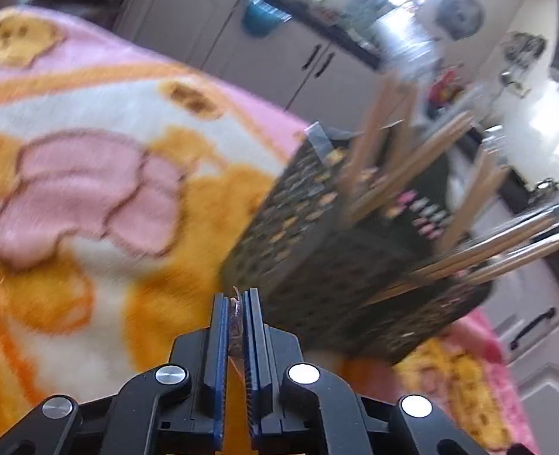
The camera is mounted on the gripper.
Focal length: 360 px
Find the distance between the dark grey slotted utensil basket seen at x=323, y=269 and the camera. Answer in a sentence.
I'd estimate 18.5 centimeters.

What's the length of the vector from point x=146, y=99 to the dark grey slotted utensil basket seen at x=323, y=269? Answer in a sentence.
They're about 30.6 centimeters apart.

What's nearer the camera in this picture, point x=146, y=99 or point x=328, y=296? Answer in a sentence.
Point x=328, y=296 is closer to the camera.

Quick check: how far is point x=328, y=296 from point x=459, y=62? Tell me briefly.
Around 218.1 centimeters.

I'm trying to figure out how much farther back point x=367, y=58 is than point x=33, y=377. Any idea? Tell me briefly.
125.4 centimeters behind.

I'd like the distance from the camera to point x=513, y=349. Tell me briefly.
Depth: 61.2 centimeters.

Work out whether point x=208, y=63 or point x=459, y=62 is the more distant one. Answer in a sentence.
I'd go with point x=459, y=62.

Tell me how far it is between point x=367, y=58 and point x=33, y=377. Tell me briefly.
Straight line: 155.9 centimeters.

